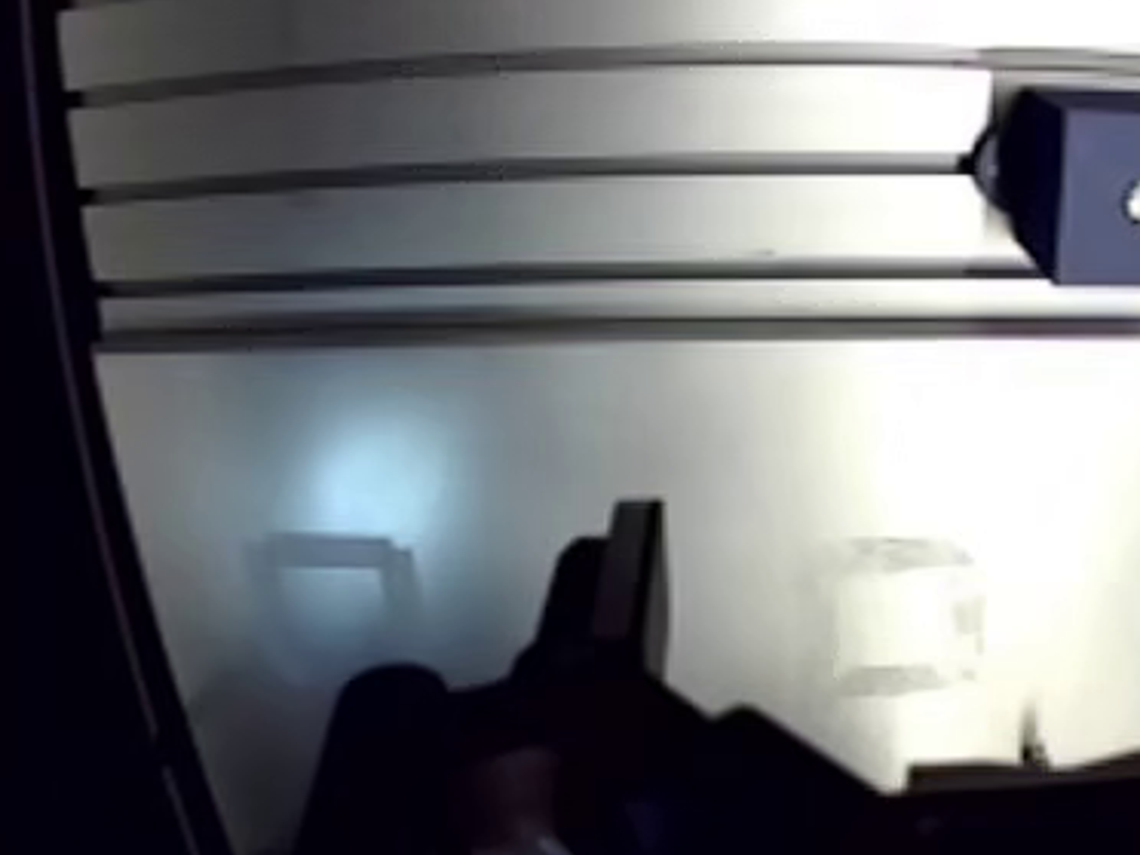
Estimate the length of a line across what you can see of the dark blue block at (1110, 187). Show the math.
Physical size ≈ 7.9 cm
Edge pixels: (1110, 93), (1110, 283)
Size in the image = 283 - 93 = 190 px
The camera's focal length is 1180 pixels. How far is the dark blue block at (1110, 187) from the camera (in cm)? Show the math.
Depth = focal length · physical size / size in the image = 1180 · 7.9 / 190 = 49.1 cm
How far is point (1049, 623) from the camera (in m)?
0.614
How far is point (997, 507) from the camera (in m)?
0.585
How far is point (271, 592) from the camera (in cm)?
59.1
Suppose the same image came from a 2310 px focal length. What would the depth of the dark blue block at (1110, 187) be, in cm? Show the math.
Depth = focal length · physical size / size in the image = 2310 · 7.9 / 190 = 96.0 cm
